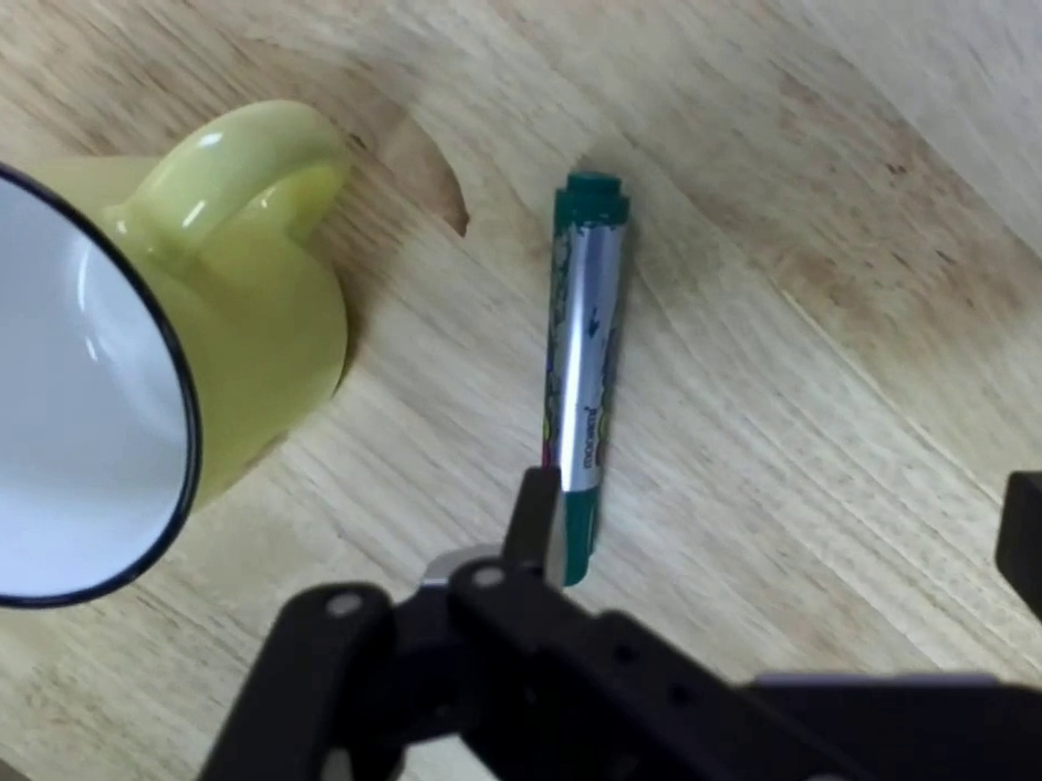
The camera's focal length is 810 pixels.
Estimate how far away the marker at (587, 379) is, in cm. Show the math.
Physical size ≈ 1.9 cm
Edge pixels: (546, 377), (614, 381)
Apparent size = √((614 - 546)² + (381 - 377)²) = 68 px
Distance = focal length · physical size / apparent size = 810 · 1.9 / 68 = 22.6 cm
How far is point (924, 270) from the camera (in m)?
0.22
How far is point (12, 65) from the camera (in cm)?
22.6
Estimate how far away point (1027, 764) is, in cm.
8.4
